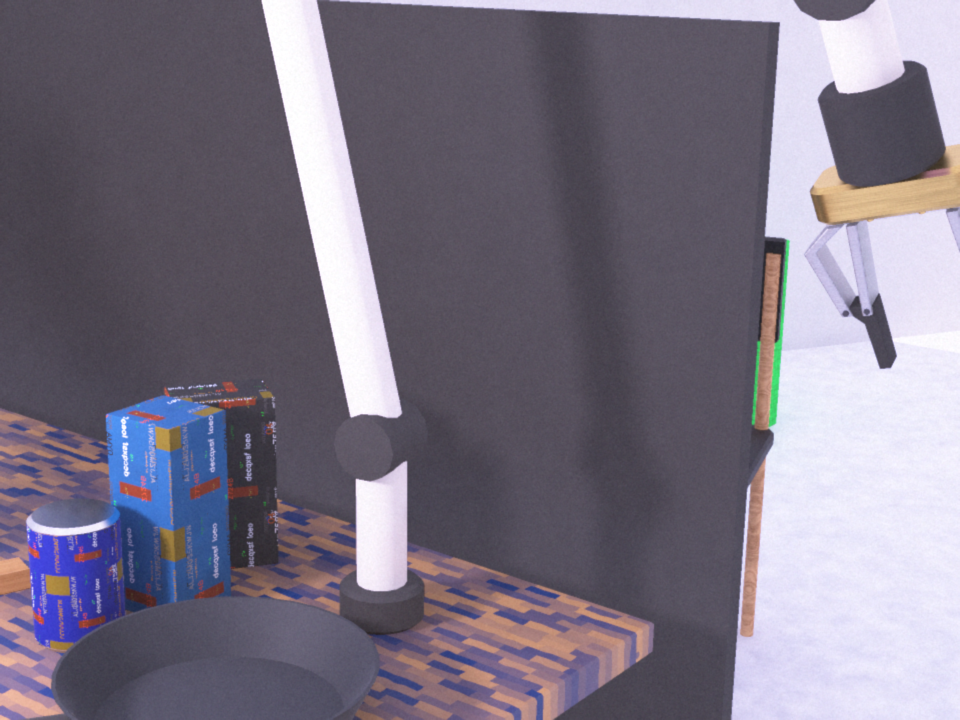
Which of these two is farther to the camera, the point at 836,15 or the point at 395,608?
the point at 395,608

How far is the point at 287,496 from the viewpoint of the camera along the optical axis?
171.8cm

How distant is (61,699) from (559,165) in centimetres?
65.9

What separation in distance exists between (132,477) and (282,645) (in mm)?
194

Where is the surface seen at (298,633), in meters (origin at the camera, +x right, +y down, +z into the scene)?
(-0.147, 0.221, 1.189)

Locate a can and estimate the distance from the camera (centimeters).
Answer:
[74, 570], 118.0 centimeters

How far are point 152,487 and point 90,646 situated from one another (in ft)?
0.49

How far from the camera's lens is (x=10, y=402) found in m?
2.03

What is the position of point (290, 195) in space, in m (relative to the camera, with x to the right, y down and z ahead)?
(-0.208, -0.180, 1.612)

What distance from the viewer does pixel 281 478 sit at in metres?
1.72

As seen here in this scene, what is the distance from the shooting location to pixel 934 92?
5.29 metres

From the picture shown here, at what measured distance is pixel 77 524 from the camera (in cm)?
118.2

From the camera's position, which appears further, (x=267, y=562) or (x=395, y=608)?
(x=267, y=562)

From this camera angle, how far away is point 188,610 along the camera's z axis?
1196 mm

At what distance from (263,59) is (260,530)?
0.54 meters

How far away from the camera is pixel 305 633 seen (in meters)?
1.19

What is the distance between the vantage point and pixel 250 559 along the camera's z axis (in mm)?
1373

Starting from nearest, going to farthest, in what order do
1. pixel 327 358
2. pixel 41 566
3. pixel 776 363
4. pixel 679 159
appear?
pixel 41 566 < pixel 679 159 < pixel 327 358 < pixel 776 363
